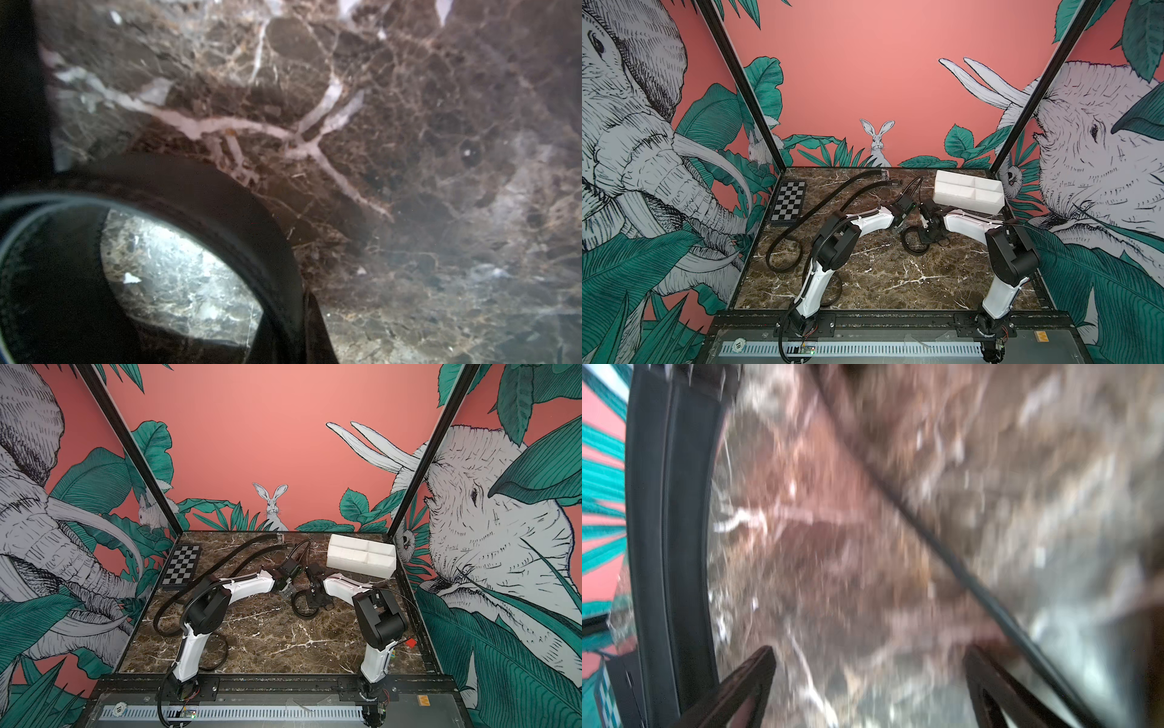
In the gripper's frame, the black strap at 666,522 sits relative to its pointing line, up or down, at 8mm up.
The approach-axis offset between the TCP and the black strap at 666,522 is 138mm.
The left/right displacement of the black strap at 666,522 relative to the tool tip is 211mm to the left.
